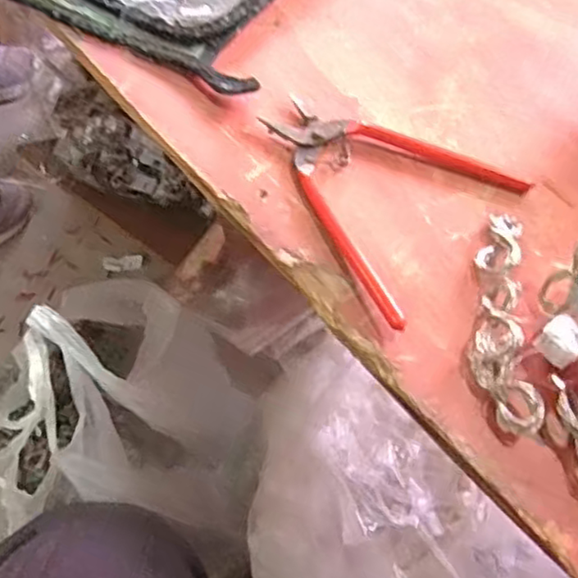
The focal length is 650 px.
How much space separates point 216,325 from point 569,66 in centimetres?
35.2

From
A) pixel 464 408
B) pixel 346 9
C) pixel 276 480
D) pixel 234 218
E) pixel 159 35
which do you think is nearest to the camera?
pixel 464 408

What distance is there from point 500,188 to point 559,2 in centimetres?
19.0

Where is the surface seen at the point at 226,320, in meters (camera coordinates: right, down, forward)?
(-0.058, 0.029, 0.604)

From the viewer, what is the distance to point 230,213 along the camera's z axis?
13.68 inches

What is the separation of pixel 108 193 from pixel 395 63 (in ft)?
1.328

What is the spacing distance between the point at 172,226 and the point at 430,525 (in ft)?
1.431

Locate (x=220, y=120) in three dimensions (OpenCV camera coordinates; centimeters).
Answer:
(-4.0, -9.9, 37.6)

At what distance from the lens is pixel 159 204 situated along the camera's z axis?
71.9 cm

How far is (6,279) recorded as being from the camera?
91.5 centimetres

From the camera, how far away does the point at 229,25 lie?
0.398 meters

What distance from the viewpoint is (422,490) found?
2.402 ft

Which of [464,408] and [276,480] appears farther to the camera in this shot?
[276,480]

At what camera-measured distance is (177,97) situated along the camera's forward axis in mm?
381

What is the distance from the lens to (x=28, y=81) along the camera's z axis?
1081 mm

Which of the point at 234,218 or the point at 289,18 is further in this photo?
the point at 289,18

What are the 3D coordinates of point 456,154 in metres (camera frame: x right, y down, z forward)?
(0.098, -0.079, 0.384)

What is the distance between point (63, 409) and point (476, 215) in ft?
1.189

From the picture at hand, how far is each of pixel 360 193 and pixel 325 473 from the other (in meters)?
0.354

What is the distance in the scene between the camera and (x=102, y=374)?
50.2 centimetres

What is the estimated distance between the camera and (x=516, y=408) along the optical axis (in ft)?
1.010

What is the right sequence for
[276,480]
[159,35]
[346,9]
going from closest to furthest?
[159,35], [346,9], [276,480]

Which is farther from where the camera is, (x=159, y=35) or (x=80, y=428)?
(x=80, y=428)
